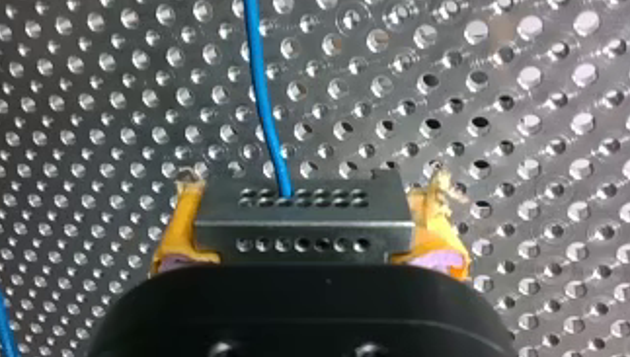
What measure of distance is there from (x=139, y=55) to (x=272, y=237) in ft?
0.699

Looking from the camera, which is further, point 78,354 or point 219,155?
point 78,354

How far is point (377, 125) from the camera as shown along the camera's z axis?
0.881 ft

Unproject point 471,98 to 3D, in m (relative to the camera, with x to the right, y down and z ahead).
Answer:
(0.066, -0.034, 0.249)

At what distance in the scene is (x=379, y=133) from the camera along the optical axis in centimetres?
26.9

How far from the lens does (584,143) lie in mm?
243

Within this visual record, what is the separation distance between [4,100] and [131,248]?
110mm

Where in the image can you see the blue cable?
(258, 55)

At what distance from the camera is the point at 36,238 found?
0.372 m

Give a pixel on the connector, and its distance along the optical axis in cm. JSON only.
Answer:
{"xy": [299, 233], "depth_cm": 11.1}

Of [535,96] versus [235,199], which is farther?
[535,96]

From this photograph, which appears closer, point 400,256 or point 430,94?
point 400,256

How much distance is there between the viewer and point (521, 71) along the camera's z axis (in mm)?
238

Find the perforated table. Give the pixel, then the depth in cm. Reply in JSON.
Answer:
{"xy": [570, 77], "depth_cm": 23.4}

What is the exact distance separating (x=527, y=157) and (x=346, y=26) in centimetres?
9.5

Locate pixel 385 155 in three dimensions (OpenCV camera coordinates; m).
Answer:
(0.033, -0.011, 0.273)

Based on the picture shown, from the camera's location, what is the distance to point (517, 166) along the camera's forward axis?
0.256 metres

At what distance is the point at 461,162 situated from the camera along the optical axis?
0.263 meters

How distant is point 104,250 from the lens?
357 mm

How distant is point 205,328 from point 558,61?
0.661 feet
